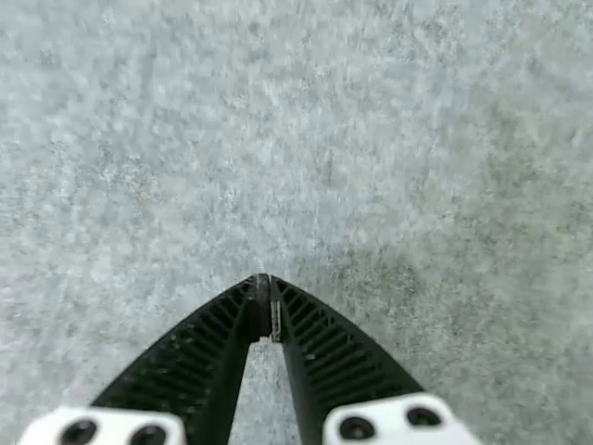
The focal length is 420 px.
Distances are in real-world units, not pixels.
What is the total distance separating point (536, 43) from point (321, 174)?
0.343 ft

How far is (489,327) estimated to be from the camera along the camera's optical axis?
0.500ft

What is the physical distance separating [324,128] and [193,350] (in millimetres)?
106

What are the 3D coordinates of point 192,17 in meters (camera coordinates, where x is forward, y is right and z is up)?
(0.179, -0.039, 0.085)

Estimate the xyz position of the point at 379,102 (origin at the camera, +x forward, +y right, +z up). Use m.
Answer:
(0.170, 0.038, 0.047)

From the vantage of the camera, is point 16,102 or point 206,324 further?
point 16,102

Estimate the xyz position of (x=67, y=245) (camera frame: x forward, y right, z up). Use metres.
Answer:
(0.163, -0.084, -0.010)

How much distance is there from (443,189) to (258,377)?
9.9 cm

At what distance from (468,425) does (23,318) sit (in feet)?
0.541

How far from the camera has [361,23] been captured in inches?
6.97

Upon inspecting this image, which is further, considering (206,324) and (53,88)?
(53,88)

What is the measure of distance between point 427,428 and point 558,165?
13.4 centimetres

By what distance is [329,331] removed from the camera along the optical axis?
101 millimetres

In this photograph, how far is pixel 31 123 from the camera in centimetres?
17.2

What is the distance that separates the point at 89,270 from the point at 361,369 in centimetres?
11.6

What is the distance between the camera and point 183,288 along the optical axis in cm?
15.8

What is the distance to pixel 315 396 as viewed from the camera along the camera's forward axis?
8.3cm

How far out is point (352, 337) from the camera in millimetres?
98

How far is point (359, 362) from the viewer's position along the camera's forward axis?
0.296 feet

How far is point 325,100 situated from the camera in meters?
0.171

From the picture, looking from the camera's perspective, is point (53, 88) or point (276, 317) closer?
point (276, 317)
